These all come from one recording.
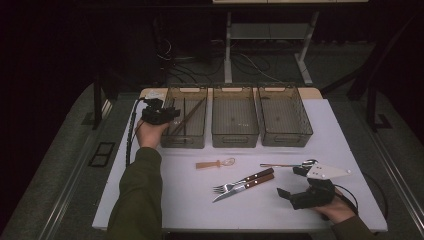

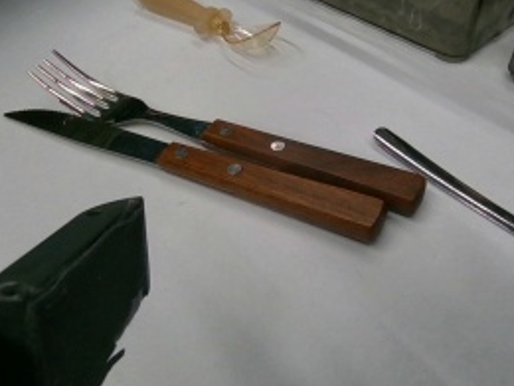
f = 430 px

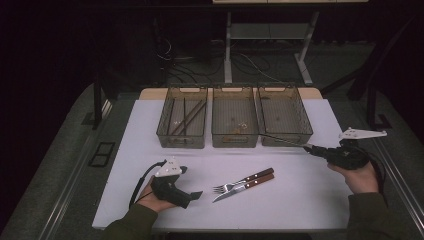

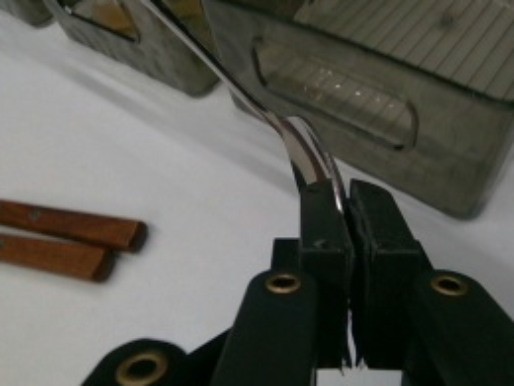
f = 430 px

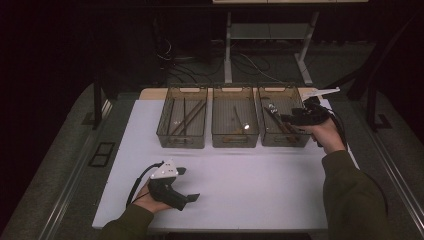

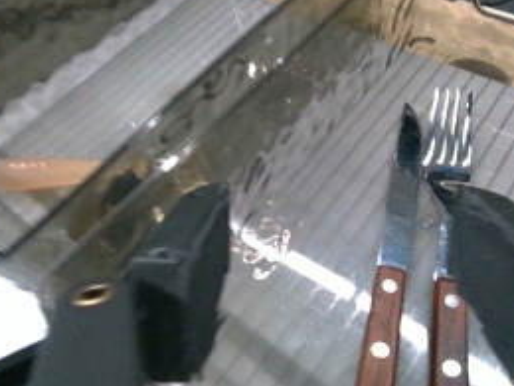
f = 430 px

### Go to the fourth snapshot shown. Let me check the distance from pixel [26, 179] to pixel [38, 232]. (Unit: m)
About 0.048 m.

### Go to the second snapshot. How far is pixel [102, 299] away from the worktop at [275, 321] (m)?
About 0.078 m.

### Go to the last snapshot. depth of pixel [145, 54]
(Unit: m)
About 0.315 m.

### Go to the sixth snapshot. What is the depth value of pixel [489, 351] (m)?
About 0.170 m.

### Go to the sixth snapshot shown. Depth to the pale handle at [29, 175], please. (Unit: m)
About 0.248 m.

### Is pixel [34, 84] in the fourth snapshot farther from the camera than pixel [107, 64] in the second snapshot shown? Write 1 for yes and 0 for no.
1

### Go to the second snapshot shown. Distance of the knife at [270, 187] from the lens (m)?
About 0.165 m.

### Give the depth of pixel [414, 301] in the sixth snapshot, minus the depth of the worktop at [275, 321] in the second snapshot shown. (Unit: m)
0.046 m.

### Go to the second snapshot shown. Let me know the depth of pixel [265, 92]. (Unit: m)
About 0.220 m.

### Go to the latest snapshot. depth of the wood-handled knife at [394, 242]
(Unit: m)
About 0.199 m.

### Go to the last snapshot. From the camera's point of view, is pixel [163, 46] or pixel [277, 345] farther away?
Pixel [163, 46].

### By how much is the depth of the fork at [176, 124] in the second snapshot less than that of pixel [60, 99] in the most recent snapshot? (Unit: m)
0.097 m.

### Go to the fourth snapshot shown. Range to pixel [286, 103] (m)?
About 0.211 m.

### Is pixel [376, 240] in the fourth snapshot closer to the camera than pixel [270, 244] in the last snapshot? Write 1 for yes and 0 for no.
1

